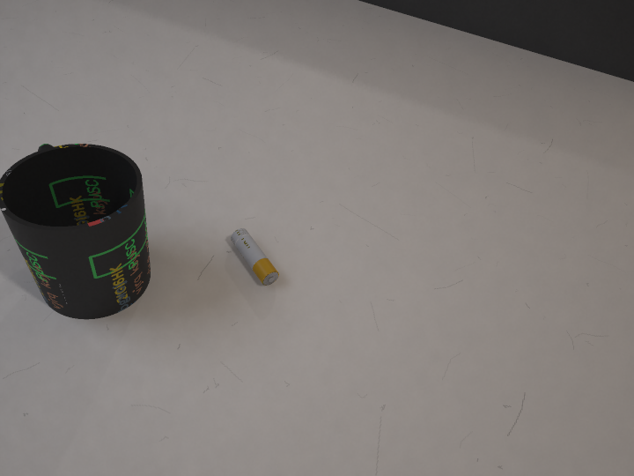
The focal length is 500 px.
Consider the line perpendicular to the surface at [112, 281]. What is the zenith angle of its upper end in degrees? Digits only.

88

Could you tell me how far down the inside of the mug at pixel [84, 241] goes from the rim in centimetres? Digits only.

8.4

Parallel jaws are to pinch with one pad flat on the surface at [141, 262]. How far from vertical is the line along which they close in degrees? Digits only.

88

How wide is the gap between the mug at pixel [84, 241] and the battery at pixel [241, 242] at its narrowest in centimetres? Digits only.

6.2

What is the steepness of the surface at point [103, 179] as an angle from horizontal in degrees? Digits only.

88

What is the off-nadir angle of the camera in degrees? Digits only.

45

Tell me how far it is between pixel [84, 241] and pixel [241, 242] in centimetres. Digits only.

12.5

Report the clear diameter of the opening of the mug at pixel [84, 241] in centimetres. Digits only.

7.3

